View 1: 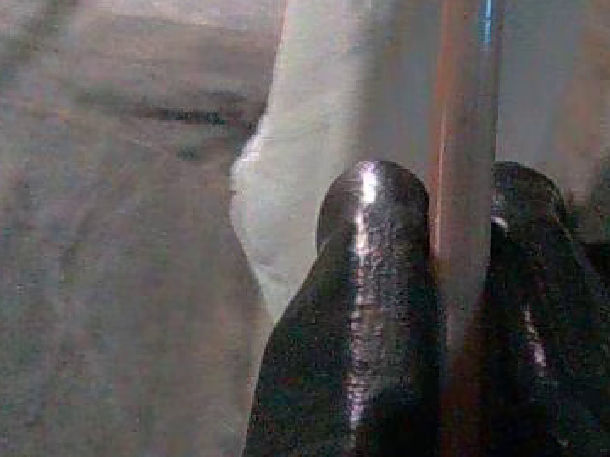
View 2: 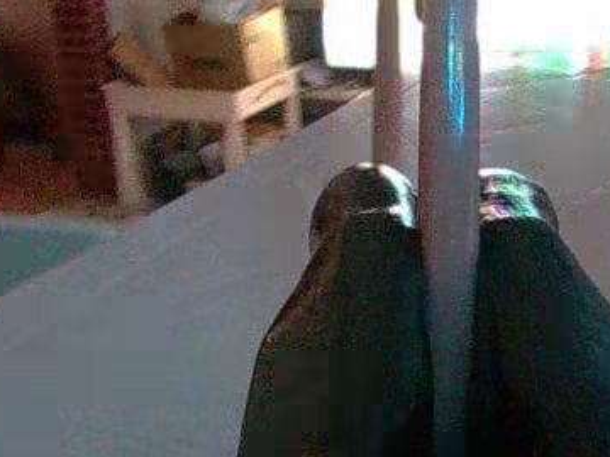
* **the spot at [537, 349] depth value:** 60 mm
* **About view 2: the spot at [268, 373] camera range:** 65 mm
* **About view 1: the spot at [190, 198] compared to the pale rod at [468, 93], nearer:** the pale rod at [468, 93]
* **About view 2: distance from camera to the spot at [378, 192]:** 82 mm
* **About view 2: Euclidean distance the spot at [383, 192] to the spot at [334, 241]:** 13 mm
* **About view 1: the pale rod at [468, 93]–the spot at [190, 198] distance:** 771 mm
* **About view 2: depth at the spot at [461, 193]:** 70 mm
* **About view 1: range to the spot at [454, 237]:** 69 mm
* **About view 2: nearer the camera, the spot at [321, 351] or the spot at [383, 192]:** the spot at [321, 351]
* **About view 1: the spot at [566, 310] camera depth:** 62 mm
